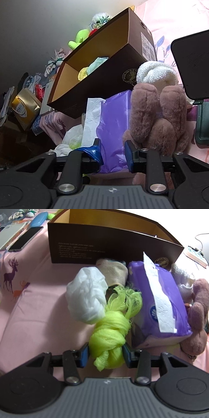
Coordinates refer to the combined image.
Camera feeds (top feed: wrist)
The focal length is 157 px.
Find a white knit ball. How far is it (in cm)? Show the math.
Position in the image: (155, 73)
Edge pixels: (138, 68), (177, 83)
Apparent span = √((177 - 138)² + (83 - 68)²) = 42 px
Physical span ≈ 6.8 cm
Depth = focal length × physical span / apparent span = 157 × 6.8 / 42 = 25.4 cm
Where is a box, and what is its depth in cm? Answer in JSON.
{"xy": [105, 77], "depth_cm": 33.1}
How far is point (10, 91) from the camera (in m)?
1.188
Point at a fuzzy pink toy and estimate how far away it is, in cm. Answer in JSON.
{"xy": [158, 119], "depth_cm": 20.2}
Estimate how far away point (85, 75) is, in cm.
53.5
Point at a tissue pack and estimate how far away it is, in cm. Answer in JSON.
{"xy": [114, 115], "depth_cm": 28.0}
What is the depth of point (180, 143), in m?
0.206
